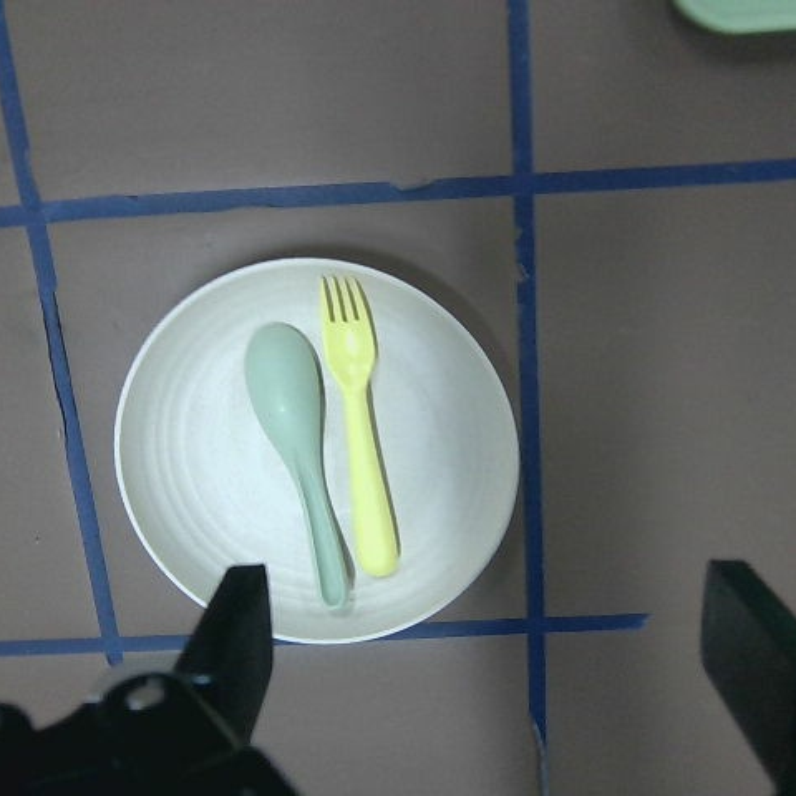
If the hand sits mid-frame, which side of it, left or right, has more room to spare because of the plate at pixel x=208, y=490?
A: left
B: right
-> B
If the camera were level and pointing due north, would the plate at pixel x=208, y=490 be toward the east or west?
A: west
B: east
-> A
